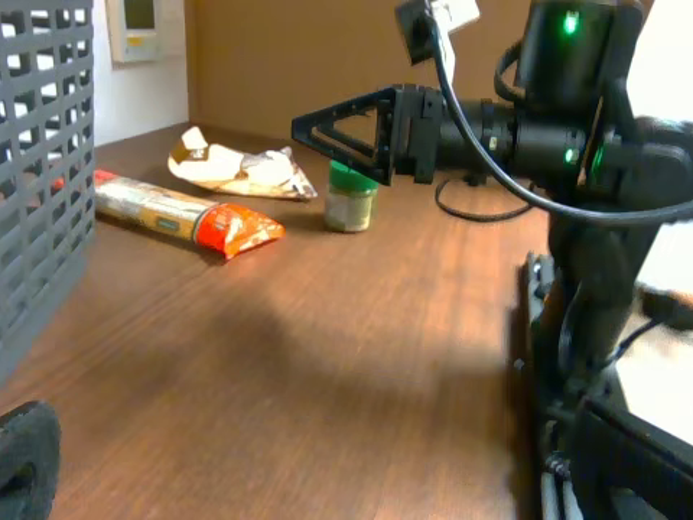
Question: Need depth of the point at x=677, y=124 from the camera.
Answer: I'd estimate 12.0 inches.

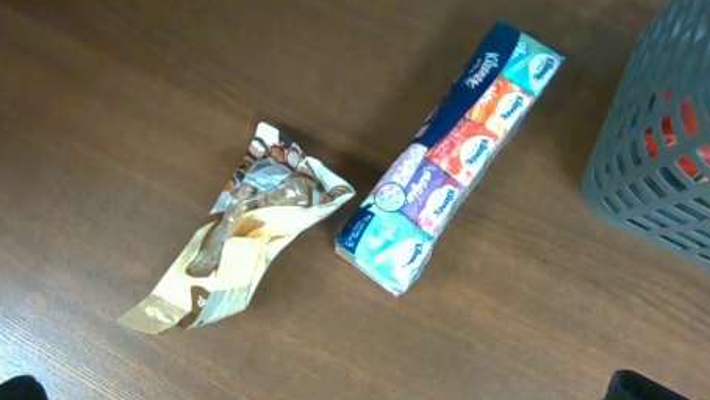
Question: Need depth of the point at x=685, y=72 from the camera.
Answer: I'd estimate 13.2 inches.

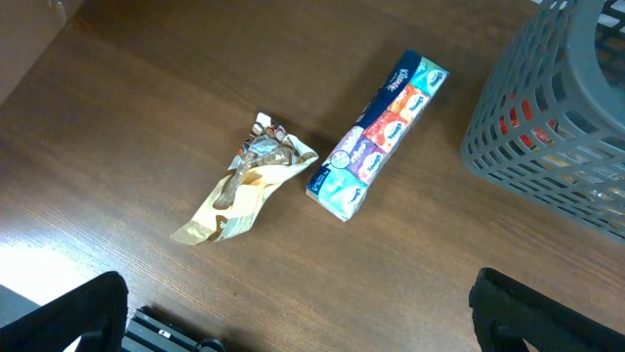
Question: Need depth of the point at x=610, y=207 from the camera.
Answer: I'd estimate 14.3 inches.

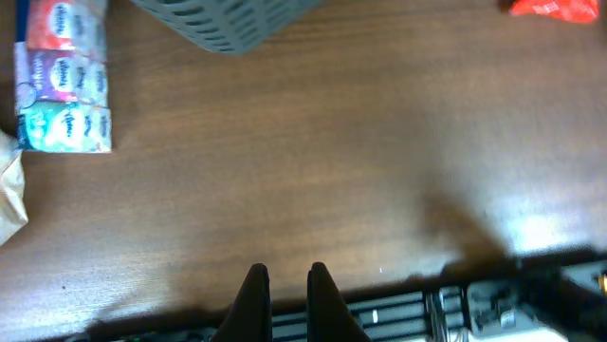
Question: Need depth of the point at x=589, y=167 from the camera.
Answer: I'd estimate 15.2 inches.

